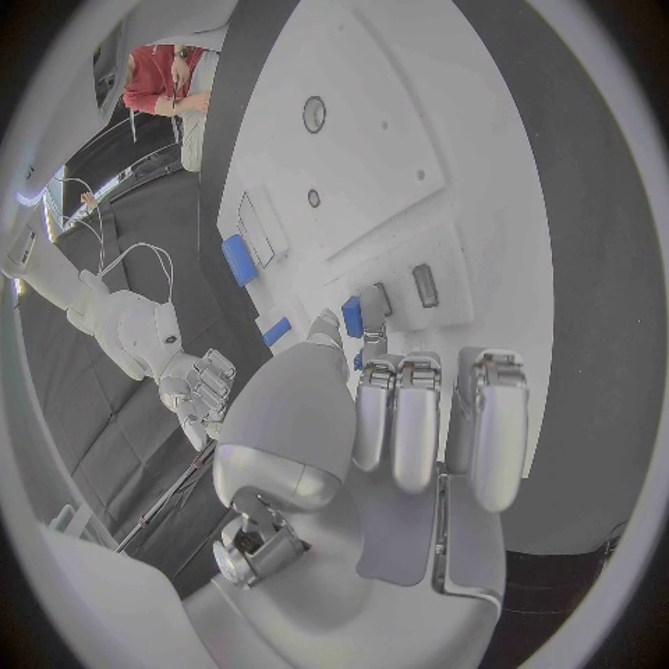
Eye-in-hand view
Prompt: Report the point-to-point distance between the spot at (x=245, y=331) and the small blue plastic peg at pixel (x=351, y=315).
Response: 17.0 inches

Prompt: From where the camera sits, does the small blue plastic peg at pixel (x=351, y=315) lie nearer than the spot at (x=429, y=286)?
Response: No

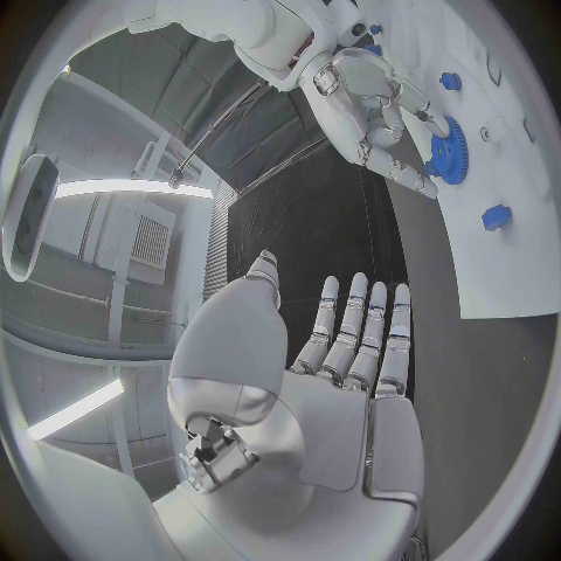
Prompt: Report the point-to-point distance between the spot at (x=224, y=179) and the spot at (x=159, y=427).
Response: 111.5 inches

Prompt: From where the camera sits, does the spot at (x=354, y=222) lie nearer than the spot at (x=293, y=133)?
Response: Yes

